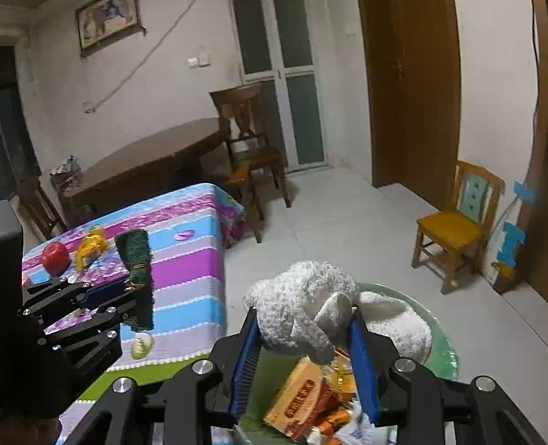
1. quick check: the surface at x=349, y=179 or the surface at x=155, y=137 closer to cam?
The closer one is the surface at x=155, y=137.
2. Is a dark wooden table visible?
Yes
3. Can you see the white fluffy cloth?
Yes
